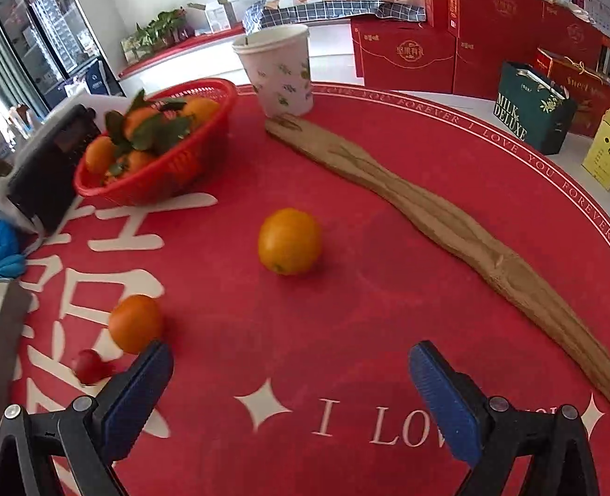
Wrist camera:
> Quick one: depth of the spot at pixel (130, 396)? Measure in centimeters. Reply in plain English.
Around 6.8 centimeters.
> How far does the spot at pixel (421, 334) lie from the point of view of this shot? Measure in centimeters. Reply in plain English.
Roughly 13.2 centimeters.
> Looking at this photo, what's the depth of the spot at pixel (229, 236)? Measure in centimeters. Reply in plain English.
About 18.7 centimeters.
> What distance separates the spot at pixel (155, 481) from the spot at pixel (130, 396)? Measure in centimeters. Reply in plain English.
Around 9.1 centimeters, point to point.
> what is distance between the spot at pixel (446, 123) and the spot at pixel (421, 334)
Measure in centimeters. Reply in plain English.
That's roughly 19.6 centimeters.
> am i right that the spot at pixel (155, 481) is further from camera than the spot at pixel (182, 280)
Nope.
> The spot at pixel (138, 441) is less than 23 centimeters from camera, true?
Yep.
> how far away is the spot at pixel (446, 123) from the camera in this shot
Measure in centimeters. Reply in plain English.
Maybe 22.4 centimeters.
